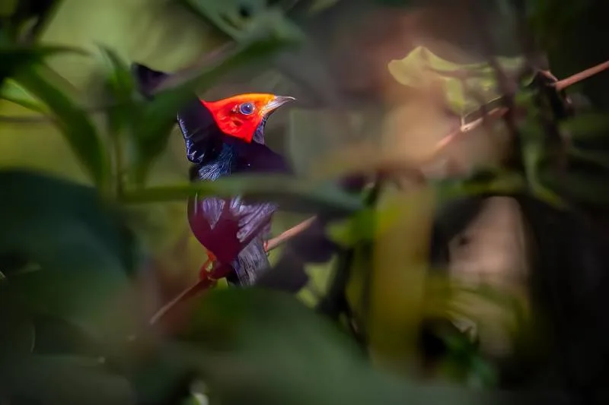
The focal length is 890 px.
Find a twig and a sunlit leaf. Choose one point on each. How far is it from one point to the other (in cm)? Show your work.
Twig: at (212, 280), depth ≈ 37.1 cm
Sunlit leaf: at (454, 78), depth ≈ 37.4 cm
Difference across the image ≈ 13.2 cm
Depth difference = 37.4 - 37.1 = 0.3 cm
Distance = √(difference across the image² + depth difference²) = √(13.2² + 0.3²) = 13.2 cm
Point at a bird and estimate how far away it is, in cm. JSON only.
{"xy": [218, 159], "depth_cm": 37.7}
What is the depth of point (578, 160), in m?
0.370
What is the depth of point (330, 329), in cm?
36.6
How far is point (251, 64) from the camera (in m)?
0.376
